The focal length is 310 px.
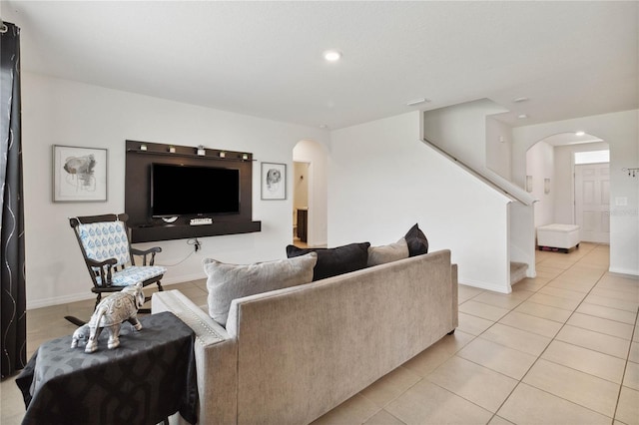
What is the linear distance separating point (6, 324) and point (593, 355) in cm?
429

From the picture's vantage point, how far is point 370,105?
4.50 meters

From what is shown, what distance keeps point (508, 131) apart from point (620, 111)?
4.82ft

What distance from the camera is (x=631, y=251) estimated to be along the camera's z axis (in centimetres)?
475

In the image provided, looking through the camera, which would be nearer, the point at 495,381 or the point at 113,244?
the point at 495,381

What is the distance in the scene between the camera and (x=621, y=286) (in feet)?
13.8

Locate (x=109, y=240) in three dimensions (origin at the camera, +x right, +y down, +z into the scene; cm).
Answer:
(-221, 30, 329)

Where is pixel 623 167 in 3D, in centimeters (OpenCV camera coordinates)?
(467, -70, 480)

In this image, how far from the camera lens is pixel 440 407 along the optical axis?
1839 mm

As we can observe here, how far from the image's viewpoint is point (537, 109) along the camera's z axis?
4.59 m

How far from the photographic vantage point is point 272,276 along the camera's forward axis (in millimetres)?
1636

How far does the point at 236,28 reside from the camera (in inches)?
96.3

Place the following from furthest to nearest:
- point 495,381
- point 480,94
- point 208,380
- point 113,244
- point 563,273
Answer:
point 563,273 > point 480,94 > point 113,244 > point 495,381 > point 208,380

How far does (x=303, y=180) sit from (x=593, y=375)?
23.5 ft

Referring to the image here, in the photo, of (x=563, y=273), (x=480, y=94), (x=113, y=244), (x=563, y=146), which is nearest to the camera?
(x=113, y=244)

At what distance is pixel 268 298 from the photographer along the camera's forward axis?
1485 millimetres

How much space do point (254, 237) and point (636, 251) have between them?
5910 millimetres

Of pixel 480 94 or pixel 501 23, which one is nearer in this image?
pixel 501 23

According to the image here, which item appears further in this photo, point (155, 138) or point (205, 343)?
point (155, 138)

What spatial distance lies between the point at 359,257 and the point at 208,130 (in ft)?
11.7

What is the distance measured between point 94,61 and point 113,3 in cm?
120

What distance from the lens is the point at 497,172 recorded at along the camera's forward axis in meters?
5.27

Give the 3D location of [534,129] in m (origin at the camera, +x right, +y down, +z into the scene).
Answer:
(3.83, -1.48, 5.55)
